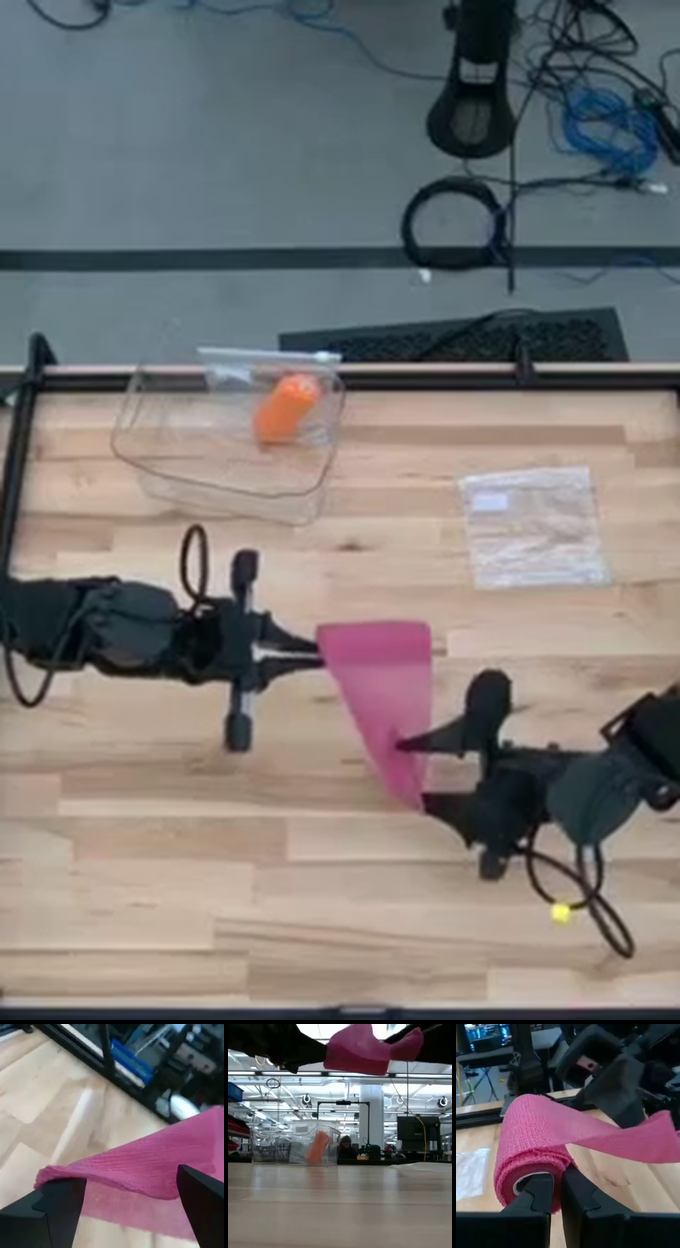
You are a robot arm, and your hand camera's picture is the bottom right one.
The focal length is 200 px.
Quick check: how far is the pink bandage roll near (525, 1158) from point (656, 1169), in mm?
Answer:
around 341 mm
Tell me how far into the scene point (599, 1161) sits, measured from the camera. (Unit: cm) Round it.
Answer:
around 41 cm
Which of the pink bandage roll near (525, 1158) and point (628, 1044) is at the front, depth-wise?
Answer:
the pink bandage roll near (525, 1158)
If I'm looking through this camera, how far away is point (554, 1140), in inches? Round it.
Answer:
around 4 in
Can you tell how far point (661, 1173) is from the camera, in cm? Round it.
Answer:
around 37 cm
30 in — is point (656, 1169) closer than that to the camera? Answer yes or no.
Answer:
yes
